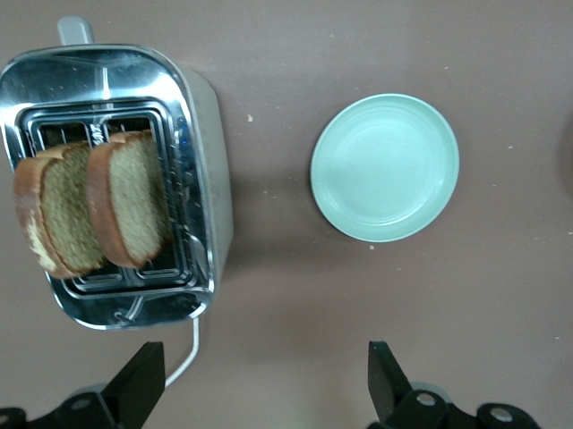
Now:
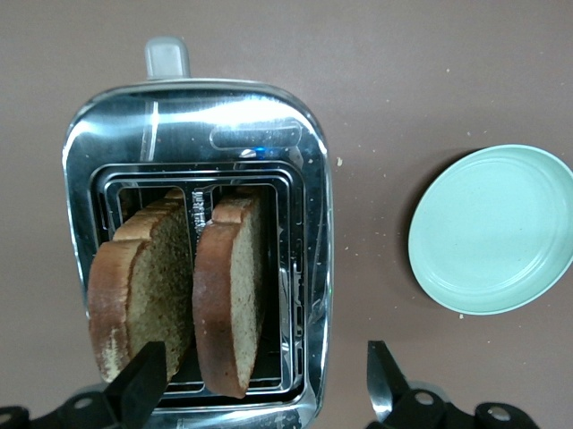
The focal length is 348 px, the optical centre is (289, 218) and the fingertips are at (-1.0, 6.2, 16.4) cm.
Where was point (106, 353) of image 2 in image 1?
[29, 229]
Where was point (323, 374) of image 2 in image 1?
[211, 264]
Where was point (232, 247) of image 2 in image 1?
[112, 154]
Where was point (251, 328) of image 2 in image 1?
[146, 225]
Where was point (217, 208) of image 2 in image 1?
[111, 136]
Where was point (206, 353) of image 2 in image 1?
[97, 227]
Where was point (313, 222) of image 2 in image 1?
[181, 143]
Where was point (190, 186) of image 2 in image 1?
[89, 120]
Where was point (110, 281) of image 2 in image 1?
[27, 179]
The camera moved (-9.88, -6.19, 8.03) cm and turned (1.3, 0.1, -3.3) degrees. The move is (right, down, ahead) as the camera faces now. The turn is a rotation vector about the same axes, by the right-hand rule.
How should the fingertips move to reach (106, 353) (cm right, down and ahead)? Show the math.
In image 1: (29, 229)
Lens distortion: small
Without the rotation = (29, 229) rotated by (-1.3, -0.1, 3.3) degrees = (27, 222)
Disparity in y = 222 - 353 = -131 px
Pixels from centre = 222 - 218 = 4 px
Depth = (focal length * move down - pixels from centre * move ahead) / disparity = (348 * (-6.19) - 4 * 8.03) / (-131) = (-2154.12 - 32.12) / (-131) = -2186.24 / (-131) = 16.7 cm
Right of the camera ≈ -9.0 cm
Down from the camera ≈ 6.5 cm
From the fingertips = (right, down, depth) - fingertips = (-9.0, 6.5, 16.7) - (-1.0, 6.2, 16.4) = (-8.0, 0.3, 0.3) cm
Would the fingertips close on that exact spot? no
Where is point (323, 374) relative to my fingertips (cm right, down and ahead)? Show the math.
In image 1: (211, 264)
Lens distortion: small
Without the rotation = (211, 264) rotated by (-1.3, -0.1, 3.3) degrees = (207, 267)
Disparity in x = 207 - 323 = -116 px
Pixels from centre = 207 - 289 = -82 px
Depth = (focal length * move right - pixels from centre * move ahead) / disparity = (348 * (-9.88) - (-82) * 8.03) / (-116) = (-3438.24 - (-658.46)) / (-116) = -2779.78 / (-116) = 24.0 cm
Right of the camera ≈ 2.4 cm
Down from the camera ≈ 10.9 cm
From the fingertips = (right, down, depth) - fingertips = (2.4, 10.9, 24.0) - (-1.0, 6.2, 16.4) = (3.4, 4.7, 7.6) cm
Would the fingertips close on that exact spot? no
